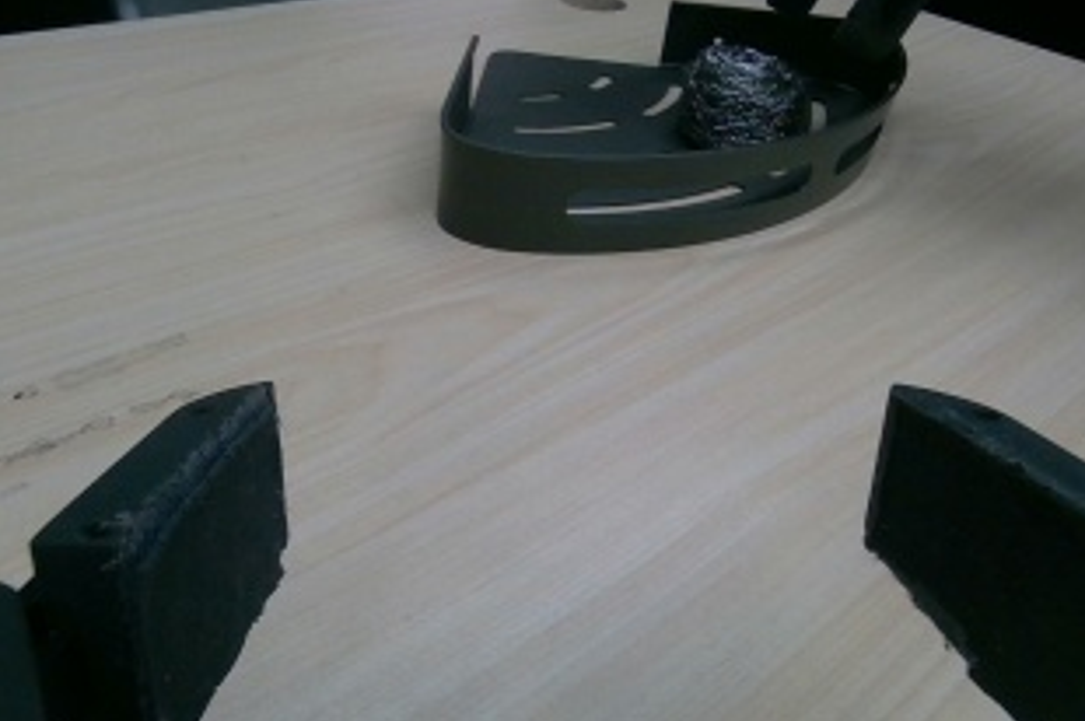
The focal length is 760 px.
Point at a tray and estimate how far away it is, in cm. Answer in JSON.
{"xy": [540, 204], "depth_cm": 28.5}
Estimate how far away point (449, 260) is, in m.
0.289
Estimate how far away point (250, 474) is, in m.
0.087
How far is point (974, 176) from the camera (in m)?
0.378
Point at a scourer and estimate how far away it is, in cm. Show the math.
Location: (747, 92)
Opposite edges: (684, 94), (810, 94)
Size in the image = 810 - 684 = 126 px
Actual size: about 6.0 cm
Distance from the camera = focal length * actual size / size in the image = 760 * 6.0 / 126 = 36.2 cm
